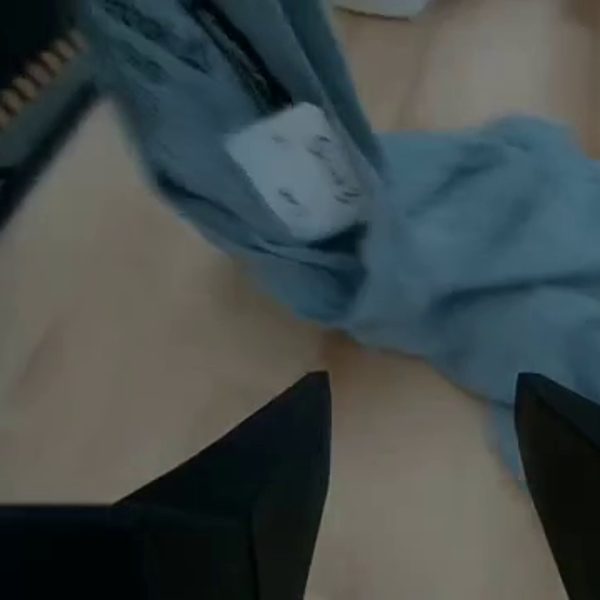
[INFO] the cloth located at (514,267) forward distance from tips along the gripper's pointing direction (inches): 6.3
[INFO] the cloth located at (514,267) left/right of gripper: right
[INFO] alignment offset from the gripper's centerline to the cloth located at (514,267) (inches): right by 2.3 and down by 0.9
